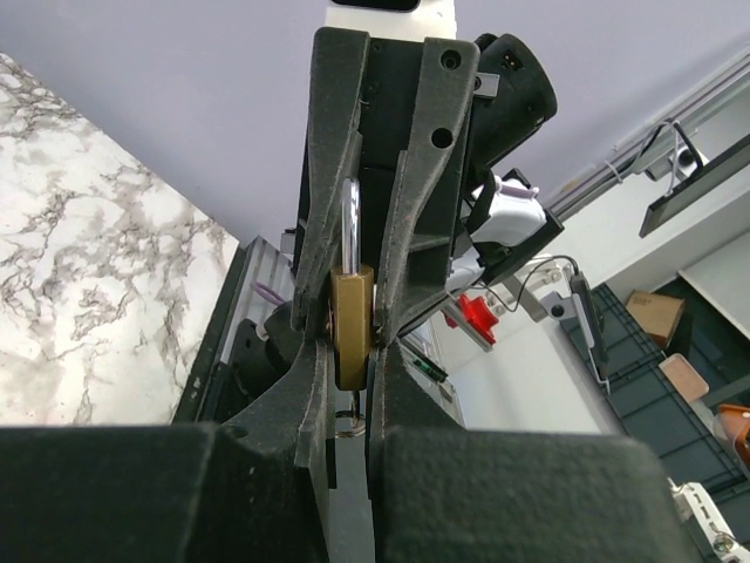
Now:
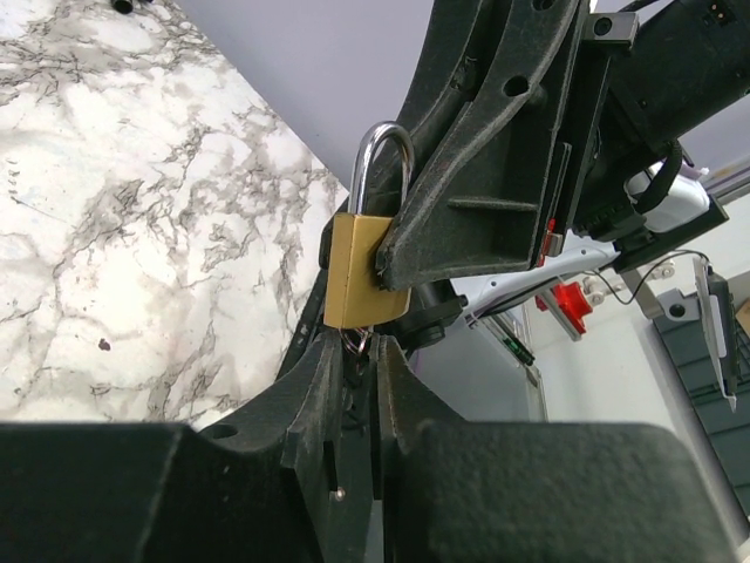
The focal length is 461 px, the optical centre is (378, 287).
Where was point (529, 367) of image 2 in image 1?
[442, 384]
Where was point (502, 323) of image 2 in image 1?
[410, 345]
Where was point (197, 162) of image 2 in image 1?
[61, 229]
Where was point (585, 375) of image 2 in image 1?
[508, 383]
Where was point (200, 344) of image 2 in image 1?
[74, 415]
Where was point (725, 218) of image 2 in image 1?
[561, 229]
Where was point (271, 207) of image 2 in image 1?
[150, 264]
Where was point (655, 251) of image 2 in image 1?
[514, 262]
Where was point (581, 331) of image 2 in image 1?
[492, 341]
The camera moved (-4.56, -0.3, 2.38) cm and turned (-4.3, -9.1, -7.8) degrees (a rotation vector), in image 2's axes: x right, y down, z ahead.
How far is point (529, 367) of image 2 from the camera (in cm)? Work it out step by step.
In image 1: (442, 384)
Lens distortion: small
Without the rotation = (442, 384) rotated by (4.3, 9.1, 7.8) degrees = (505, 364)
Shift in x = 505 - 529 = -24 px
Pixels from centre = 505 - 378 = 127 px
Depth = (focal length * move right - pixels from centre * move ahead) / shift = (461 * (-4.56) - 127 * 2.38) / (-24) = (-2102.16 - 302.26) / (-24) = -2404.42 / (-24) = 100.2 cm
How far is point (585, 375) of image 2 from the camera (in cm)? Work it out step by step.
In image 1: (508, 383)
Lens distortion: small
Without the rotation = (508, 383) rotated by (4.3, 9.1, 7.8) degrees = (576, 374)
Shift in x = 576 - 585 = -9 px, too small to triangulate
Estimated depth ~ 261.9 cm
